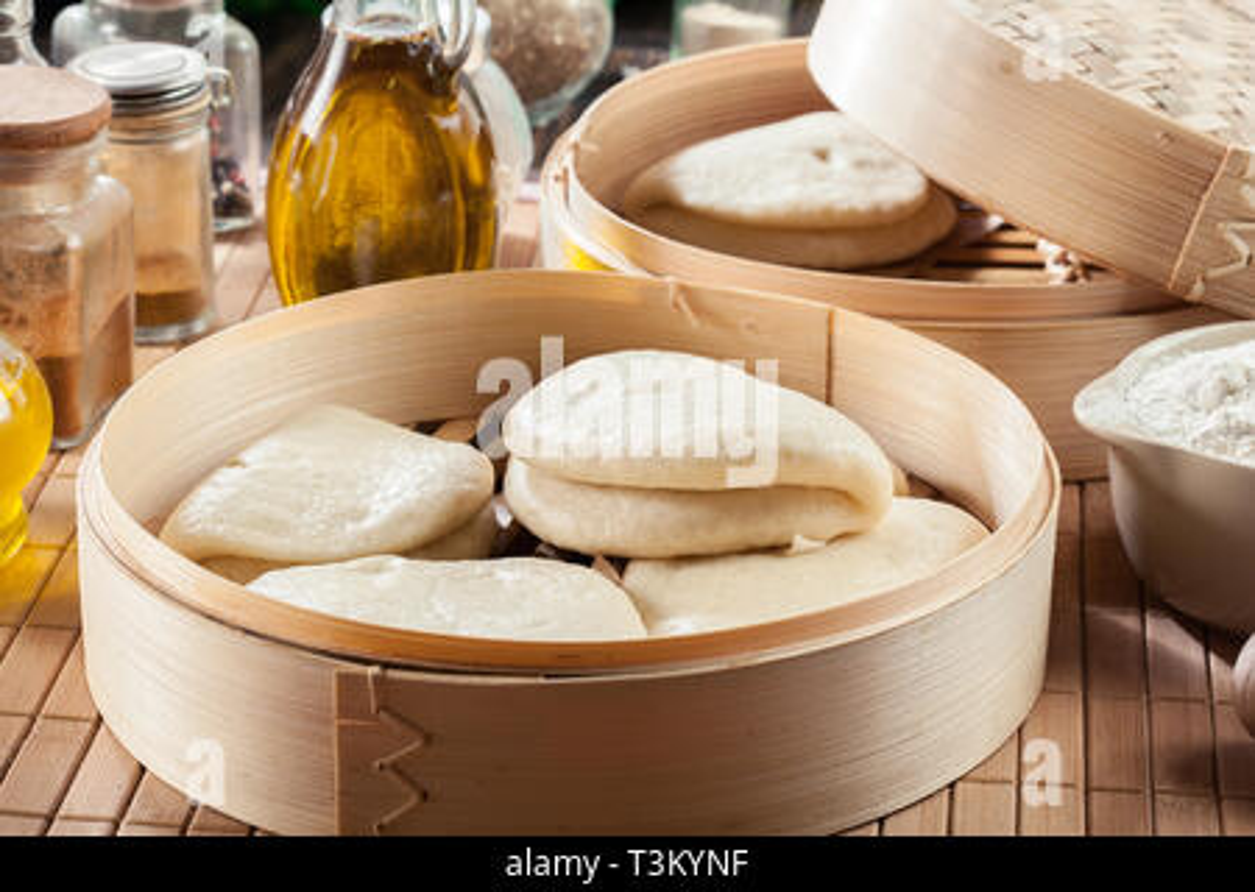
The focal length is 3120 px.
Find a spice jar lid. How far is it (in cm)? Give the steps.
Pixel: (146, 76)
Edges: (71, 68), (207, 82)
Apparent size = sqrt((207 - 71)^2 + (82 - 68)^2) = 137 px
Real size ≈ 4.5 cm
Depth = focal length * real size / apparent size = 3120 * 4.5 / 137 = 102.5 cm
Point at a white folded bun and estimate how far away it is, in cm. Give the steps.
Pixel: (464, 597)
Edges: (252, 583), (640, 617)
Apparent size = sqrt((640 - 252)^2 + (617 - 583)^2) = 389 px
Real size ≈ 10.2 cm
Depth = focal length * real size / apparent size = 3120 * 10.2 / 389 = 81.8 cm
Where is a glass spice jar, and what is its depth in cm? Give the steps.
Pixel: (163, 179)
Edges: (146, 45), (182, 338)
Apparent size = sqrt((182 - 146)^2 + (338 - 45)^2) = 295 px
Real size ≈ 9.8 cm
Depth = focal length * real size / apparent size = 3120 * 9.8 / 295 = 103.6 cm
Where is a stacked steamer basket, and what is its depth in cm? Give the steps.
Pixel: (522, 698)
Edges: (87, 589), (1050, 589)
Apparent size = 1050 - 87 = 963 px
Real size ≈ 24.6 cm
Depth = focal length * real size / apparent size = 3120 * 24.6 / 963 = 79.7 cm
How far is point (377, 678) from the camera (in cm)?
76.3
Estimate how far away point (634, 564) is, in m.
0.860
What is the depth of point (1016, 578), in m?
0.818
